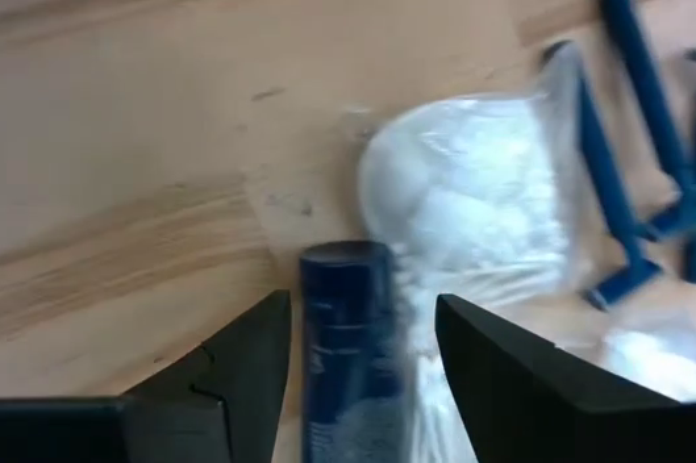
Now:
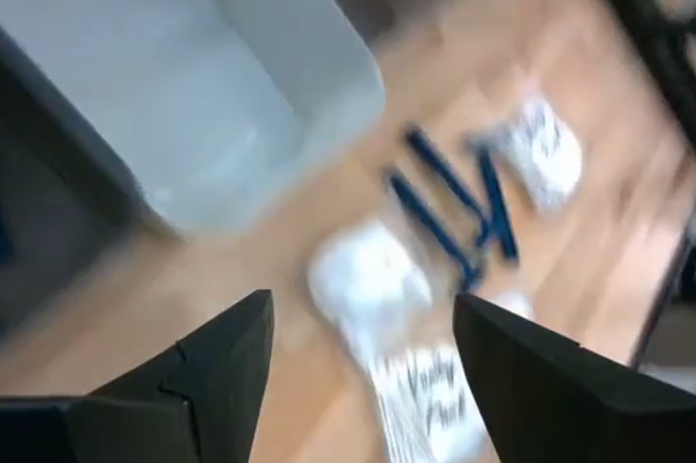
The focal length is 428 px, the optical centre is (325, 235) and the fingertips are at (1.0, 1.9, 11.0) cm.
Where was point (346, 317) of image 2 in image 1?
[411, 243]
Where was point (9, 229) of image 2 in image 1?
out of view
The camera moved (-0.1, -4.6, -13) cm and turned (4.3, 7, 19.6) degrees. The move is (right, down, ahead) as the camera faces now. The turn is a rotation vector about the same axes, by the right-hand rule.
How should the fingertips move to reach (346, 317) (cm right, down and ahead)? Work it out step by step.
Match in image 1: (411, 243)
Lens distortion: small
With the camera's turn undone = (411, 243) rotated by (-4.3, -7, -19.6) degrees = (362, 254)
Shift in y = 254 - 317 = -63 px
Pixels from centre = 254 - 235 = 19 px
Depth = (focal length * move down - pixels from centre * move ahead) / shift = (428 * (-4.6) - 19 * (-13)) / (-63) = (-1968.8 - (-247)) / (-63) = -1721.8 / (-63) = 27.3 cm
Right of the camera = (x - centre x) * depth / focal length = (346 - 325) * 27.3 / 428 = 1.3 cm
Down from the camera = (y - centre y) * depth / focal length = (317 - 235) * 27.3 / 428 = 5.2 cm
Offset = (right, down, depth) - fingertips = (1.3, 5.2, 27.3) - (1.0, 1.9, 11.0) = (0.3, 3.3, 16.3) cm
Would closing now pinch that exact spot? no
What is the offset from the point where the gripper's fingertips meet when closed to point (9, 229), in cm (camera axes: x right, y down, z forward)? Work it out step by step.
Match in image 1: out of view, so can't triangulate
Depth by eye ≈ 20.9 cm
Right of the camera ≈ -15.7 cm
Down from the camera ≈ -0.3 cm
Offset = (right, down, depth) - fingertips = (-15.7, -0.3, 20.9) - (1.0, 1.9, 11.0) = (-16.7, -2.2, 9.9) cm
Would closing now pinch that exact spot? no
